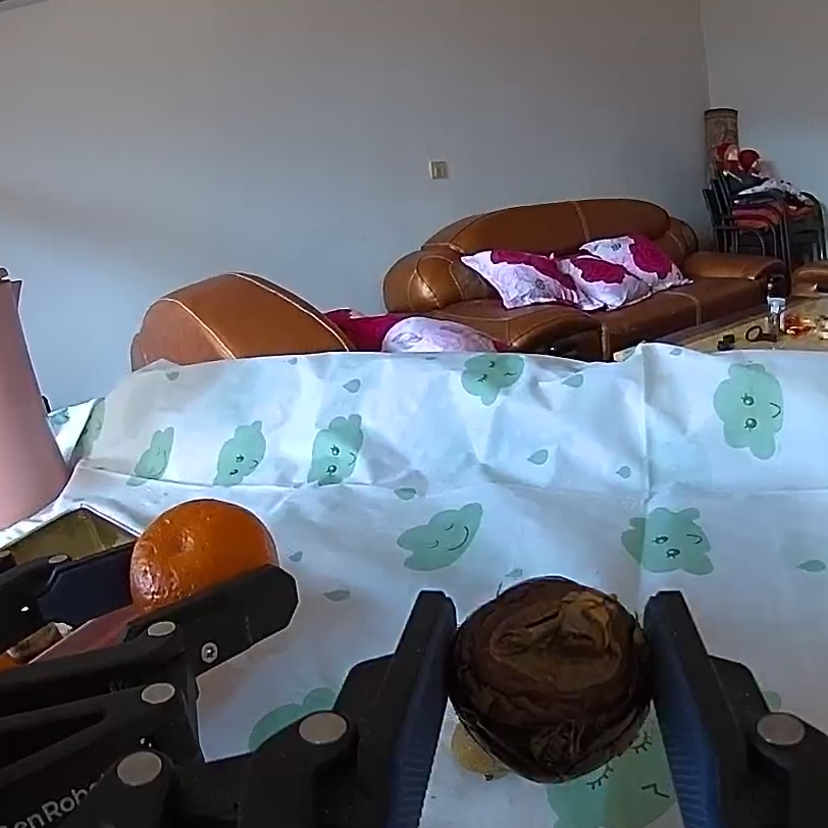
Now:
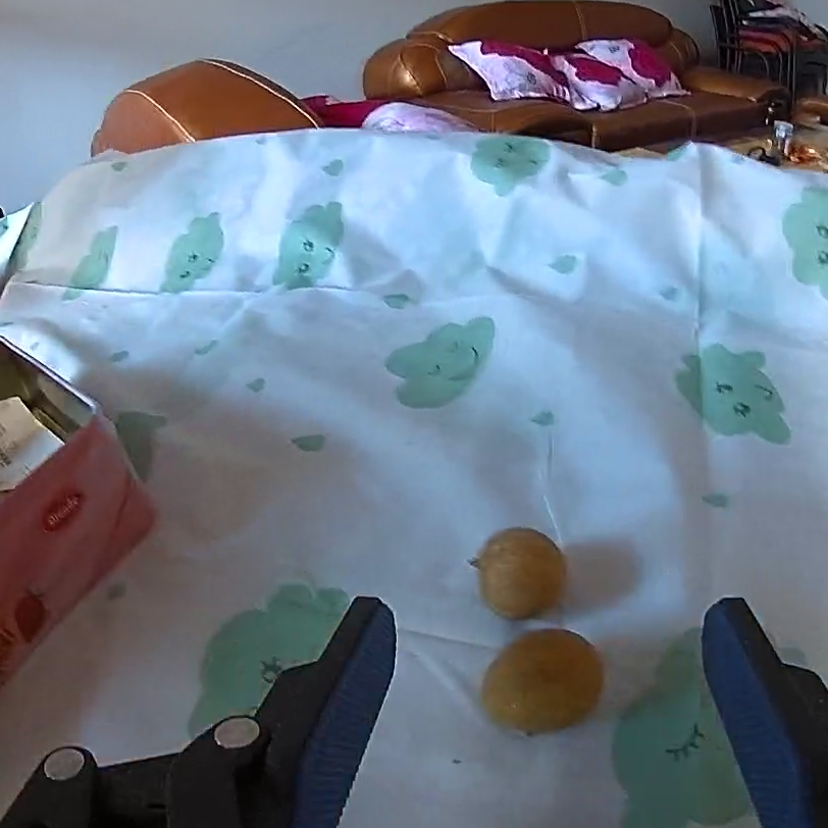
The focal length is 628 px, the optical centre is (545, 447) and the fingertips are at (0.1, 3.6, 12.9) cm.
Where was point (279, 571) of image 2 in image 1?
[310, 680]
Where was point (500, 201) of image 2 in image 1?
[486, 409]
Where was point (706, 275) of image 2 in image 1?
[653, 453]
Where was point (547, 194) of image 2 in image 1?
[521, 401]
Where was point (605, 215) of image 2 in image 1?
[568, 414]
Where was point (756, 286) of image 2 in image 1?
[695, 456]
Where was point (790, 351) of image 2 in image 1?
[723, 504]
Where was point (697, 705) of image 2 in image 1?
[613, 751]
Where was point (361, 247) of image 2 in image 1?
[378, 451]
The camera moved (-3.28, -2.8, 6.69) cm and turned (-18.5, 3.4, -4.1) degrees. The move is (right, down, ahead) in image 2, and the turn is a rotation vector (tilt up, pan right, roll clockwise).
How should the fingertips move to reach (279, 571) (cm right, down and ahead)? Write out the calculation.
Match in image 1: (310, 680)
Lens distortion: too large to triangulate
Estimated depth: about 18.0 cm
Right of the camera: about -8.2 cm
Down from the camera: about 3.9 cm
From the fingertips = (right, down, depth) - fingertips = (-8.2, 3.9, 18.0) - (0.1, 3.6, 12.9) = (-8.3, 0.3, 5.1) cm
Would the fingertips close on that exact spot? no
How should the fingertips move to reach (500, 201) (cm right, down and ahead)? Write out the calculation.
Match in image 1: (486, 409)
Lens distortion: small
Without the rotation = (486, 409) rotated by (18.5, -3.4, 4.1) degrees = (453, 187)
Disparity in x = 453 - 500 = -47 px
Pixels from centre = 453 - 545 = -92 px
Depth = (focal length * move right - pixels from centre * move ahead) / disparity = (628 * (-3.28) - (-92) * 6.69) / (-47) = (-2059.84 - (-615.48)) / (-47) = -1444.36 / (-47) = 30.7 cm
Right of the camera: about -2.3 cm
Down from the camera: about -12.7 cm
From the fingertips = (right, down, depth) - fingertips = (-2.3, -12.7, 30.7) - (0.1, 3.6, 12.9) = (-2.4, -16.3, 17.8) cm
Would the fingertips close on that exact spot? no
